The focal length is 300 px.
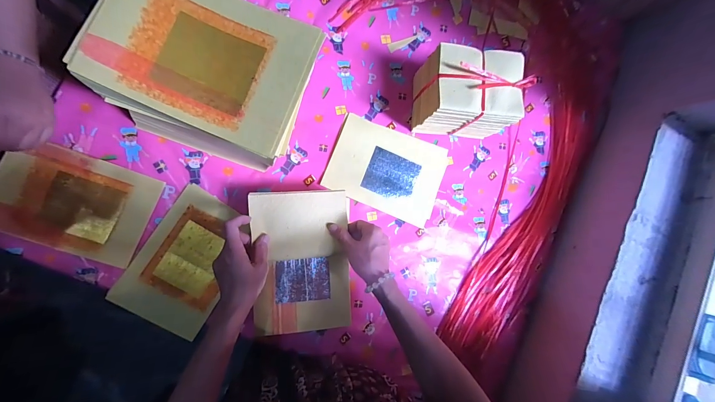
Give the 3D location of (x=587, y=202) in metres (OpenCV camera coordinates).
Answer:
(0.499, 0.002, 0.653)

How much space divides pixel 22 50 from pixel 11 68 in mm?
34

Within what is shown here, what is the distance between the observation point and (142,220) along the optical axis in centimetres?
51.6

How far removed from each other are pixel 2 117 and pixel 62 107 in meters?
0.191

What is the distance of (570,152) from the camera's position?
26.53 inches

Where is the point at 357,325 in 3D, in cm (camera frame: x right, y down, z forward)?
(0.0, 24.3, 58.6)

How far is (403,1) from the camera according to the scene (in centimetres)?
63.0

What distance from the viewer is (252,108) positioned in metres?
0.353

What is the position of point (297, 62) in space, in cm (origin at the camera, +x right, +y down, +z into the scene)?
(-7.0, -16.2, 35.1)

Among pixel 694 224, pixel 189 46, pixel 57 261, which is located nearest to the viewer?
pixel 189 46

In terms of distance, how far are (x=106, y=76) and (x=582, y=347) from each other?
0.799 m

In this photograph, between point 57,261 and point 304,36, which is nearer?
point 304,36

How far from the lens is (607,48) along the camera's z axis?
726 millimetres

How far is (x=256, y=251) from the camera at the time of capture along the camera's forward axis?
1.526 feet

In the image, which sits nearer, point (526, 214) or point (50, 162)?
point (50, 162)

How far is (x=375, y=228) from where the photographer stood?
0.484 m

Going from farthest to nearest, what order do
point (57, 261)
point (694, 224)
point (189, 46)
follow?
point (694, 224) > point (57, 261) > point (189, 46)

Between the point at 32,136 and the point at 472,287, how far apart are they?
0.740 m

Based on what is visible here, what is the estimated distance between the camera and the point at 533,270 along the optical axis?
650 millimetres

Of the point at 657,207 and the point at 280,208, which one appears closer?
the point at 280,208

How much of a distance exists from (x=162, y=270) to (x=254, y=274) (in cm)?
20.1

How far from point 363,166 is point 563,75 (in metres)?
0.501

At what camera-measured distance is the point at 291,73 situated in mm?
351
